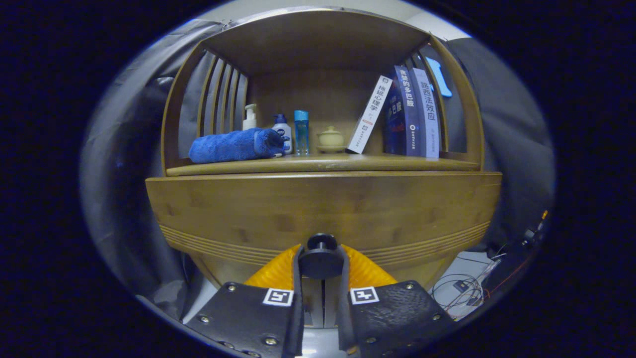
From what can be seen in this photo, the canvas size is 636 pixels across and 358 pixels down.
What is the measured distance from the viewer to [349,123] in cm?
50.2

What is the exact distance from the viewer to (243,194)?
0.538 feet

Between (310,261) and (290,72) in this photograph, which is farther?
(290,72)

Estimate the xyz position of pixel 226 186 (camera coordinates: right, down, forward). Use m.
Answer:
(-0.108, 0.002, 0.163)

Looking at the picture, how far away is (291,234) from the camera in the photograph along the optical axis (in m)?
0.17

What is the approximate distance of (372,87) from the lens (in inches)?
18.32

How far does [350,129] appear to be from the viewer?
506mm

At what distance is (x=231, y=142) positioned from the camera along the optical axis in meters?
0.23

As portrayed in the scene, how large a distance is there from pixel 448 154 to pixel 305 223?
1.056ft

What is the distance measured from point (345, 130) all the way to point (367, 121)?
174 millimetres

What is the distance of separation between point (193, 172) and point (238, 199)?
0.11 metres

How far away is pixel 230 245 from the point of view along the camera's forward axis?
0.589ft

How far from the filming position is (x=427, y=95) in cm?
24.5

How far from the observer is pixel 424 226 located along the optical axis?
17.1 cm

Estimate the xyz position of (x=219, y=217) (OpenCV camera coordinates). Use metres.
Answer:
(-0.128, 0.045, 0.171)

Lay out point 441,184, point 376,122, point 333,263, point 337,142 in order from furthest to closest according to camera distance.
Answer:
point 376,122, point 337,142, point 441,184, point 333,263

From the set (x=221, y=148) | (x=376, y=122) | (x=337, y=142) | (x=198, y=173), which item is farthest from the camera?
(x=376, y=122)

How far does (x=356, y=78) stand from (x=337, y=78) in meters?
0.07

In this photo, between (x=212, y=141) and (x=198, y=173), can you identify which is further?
(x=212, y=141)

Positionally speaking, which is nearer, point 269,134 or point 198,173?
point 198,173

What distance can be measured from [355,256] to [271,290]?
0.260 feet

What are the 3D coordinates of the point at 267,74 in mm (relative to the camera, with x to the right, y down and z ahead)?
(-206, -479, 449)

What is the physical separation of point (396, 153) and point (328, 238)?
13.08 inches
